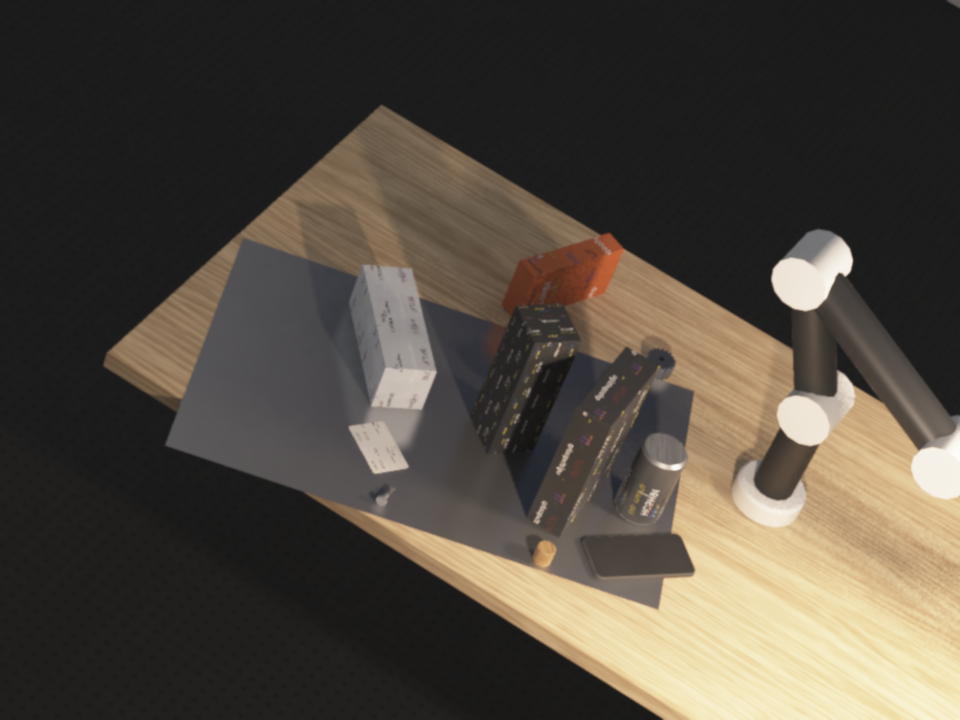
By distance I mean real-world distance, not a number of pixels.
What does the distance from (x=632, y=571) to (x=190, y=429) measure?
61.7cm

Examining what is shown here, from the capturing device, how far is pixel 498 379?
3597mm

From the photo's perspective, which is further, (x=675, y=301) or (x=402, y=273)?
(x=675, y=301)

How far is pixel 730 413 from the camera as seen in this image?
3.846 meters

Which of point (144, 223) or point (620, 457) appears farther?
point (144, 223)

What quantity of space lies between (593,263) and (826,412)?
18.92 inches

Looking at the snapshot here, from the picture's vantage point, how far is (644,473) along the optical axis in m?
3.567

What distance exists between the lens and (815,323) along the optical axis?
11.497ft

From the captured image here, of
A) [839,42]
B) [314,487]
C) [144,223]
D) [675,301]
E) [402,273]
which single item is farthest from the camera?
[839,42]

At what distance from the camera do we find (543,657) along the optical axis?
4.332 m

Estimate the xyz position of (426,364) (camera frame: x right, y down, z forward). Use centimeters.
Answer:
(-7.3, 0.6, 362.0)

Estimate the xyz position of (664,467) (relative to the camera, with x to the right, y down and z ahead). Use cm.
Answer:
(24.6, 14.3, 354.9)

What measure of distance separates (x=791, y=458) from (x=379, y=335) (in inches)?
23.11

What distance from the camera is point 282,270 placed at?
3784 millimetres

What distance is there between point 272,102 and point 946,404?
55.73 inches

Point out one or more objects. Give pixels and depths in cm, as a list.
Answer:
- box (564,274): 383.6 cm
- gear (663,361): 384.9 cm

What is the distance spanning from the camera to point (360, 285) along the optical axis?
146.77 inches

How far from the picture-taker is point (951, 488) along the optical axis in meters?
3.431
